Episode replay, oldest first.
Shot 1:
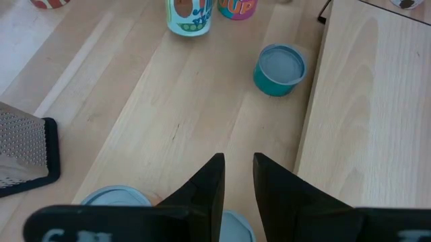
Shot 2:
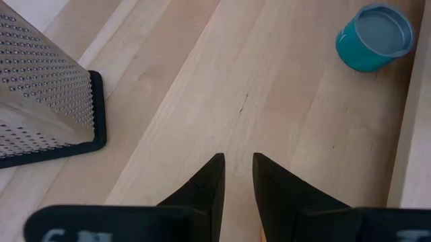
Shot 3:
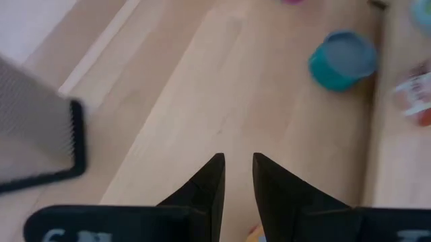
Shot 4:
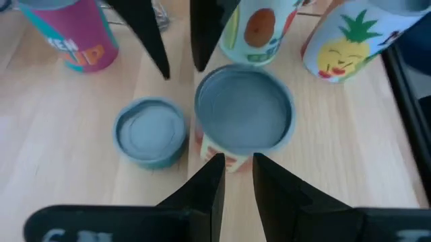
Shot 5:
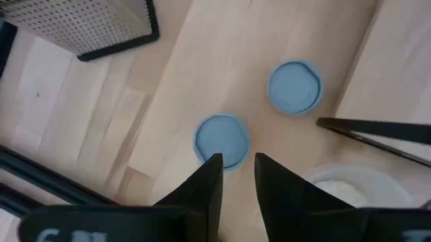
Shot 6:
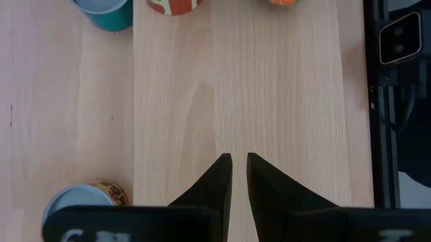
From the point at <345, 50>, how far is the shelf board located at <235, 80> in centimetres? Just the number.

16.3

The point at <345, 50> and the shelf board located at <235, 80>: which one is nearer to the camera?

shelf board located at <235, 80>

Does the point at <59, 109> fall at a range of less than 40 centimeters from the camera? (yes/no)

yes

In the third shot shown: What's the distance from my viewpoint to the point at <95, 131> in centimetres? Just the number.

21.2

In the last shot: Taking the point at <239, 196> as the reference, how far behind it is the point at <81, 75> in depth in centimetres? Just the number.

4.3

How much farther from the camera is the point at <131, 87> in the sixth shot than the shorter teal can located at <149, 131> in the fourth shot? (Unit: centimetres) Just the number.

3.3

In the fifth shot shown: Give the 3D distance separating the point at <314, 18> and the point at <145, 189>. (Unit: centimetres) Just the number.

32.5

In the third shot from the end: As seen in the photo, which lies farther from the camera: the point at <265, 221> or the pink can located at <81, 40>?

pink can located at <81, 40>

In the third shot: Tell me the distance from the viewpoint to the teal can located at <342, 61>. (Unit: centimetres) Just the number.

24.5

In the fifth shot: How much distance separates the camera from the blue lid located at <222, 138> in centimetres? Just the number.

24.6

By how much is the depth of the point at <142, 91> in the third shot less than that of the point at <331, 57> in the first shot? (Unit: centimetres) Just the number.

4.8

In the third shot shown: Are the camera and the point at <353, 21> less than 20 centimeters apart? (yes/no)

no

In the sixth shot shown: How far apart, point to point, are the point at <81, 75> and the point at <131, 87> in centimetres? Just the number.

5.4

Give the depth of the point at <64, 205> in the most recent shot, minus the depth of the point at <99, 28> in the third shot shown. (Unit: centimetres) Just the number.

-4.9

